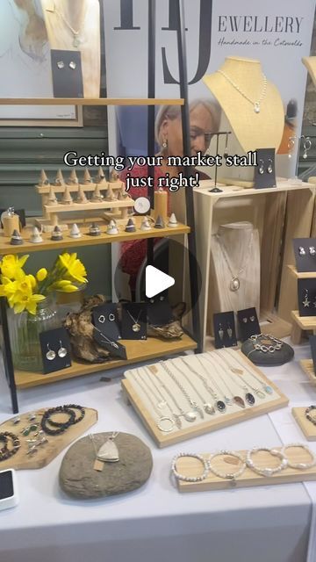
[INFO] depth to the black earring card at pixel (55, 349): 1.3 m
[INFO] the jewellery display tray at pixel (209, 420) camera range: 1.2 m
[INFO] the silver bracelet at pixel (266, 469) z-depth: 1.1 m
[INFO] the black earring card at pixel (55, 349) / the silver chain necklace at pixel (234, 276) distance: 0.5 m
